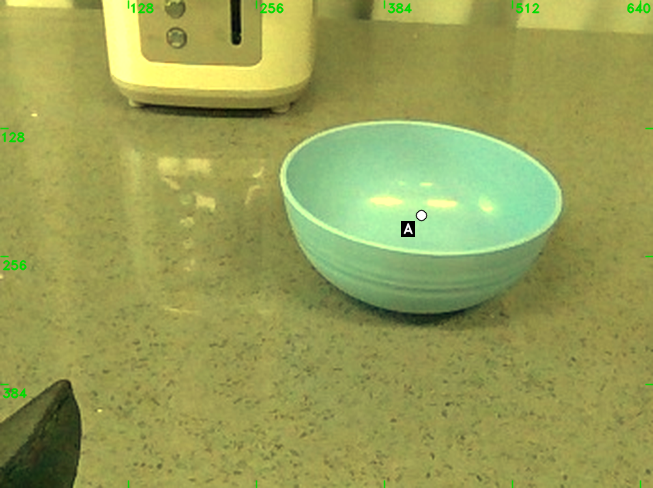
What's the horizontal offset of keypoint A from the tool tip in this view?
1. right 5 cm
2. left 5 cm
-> 1. right 5 cm
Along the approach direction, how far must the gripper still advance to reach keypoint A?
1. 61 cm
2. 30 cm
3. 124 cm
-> 2. 30 cm
